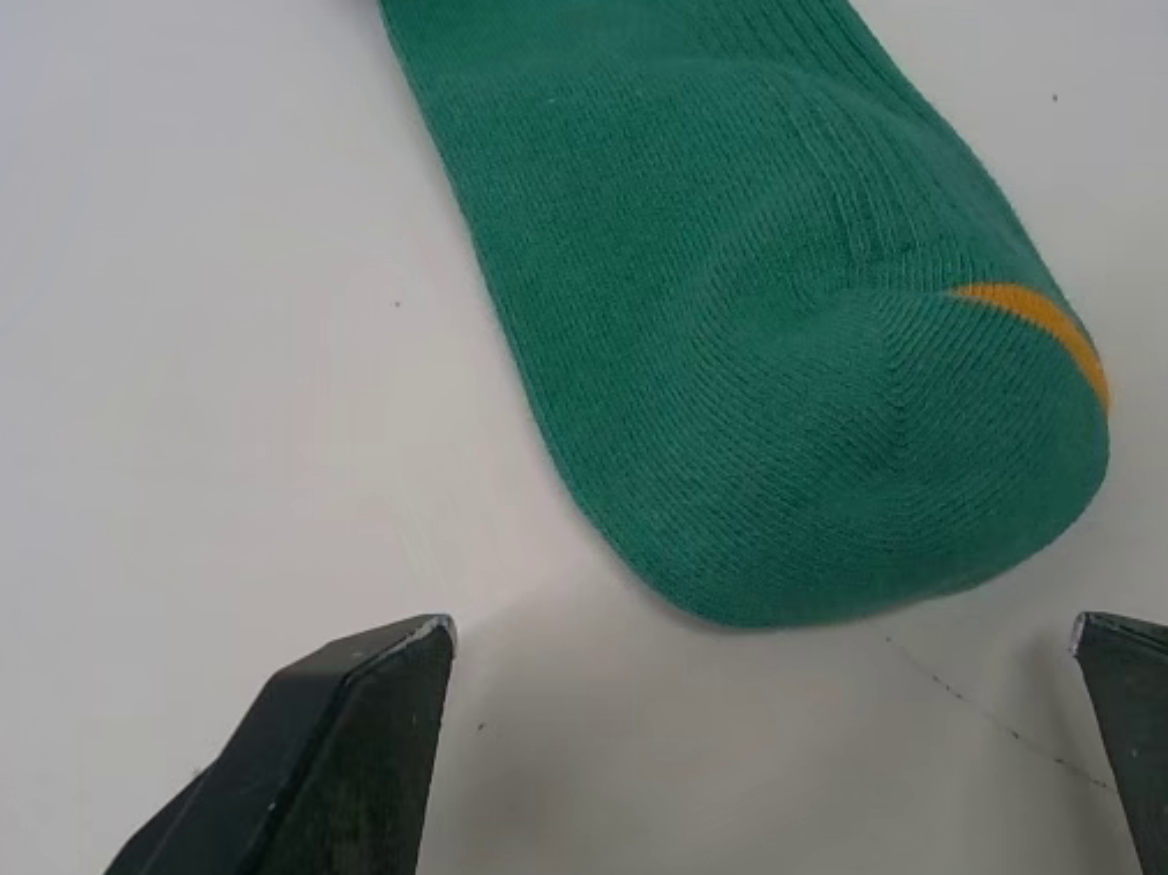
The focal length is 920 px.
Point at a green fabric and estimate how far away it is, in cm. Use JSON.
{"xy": [725, 218], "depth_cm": 12.0}
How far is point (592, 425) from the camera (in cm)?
11.6
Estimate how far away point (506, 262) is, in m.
0.129
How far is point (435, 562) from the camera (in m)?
0.115
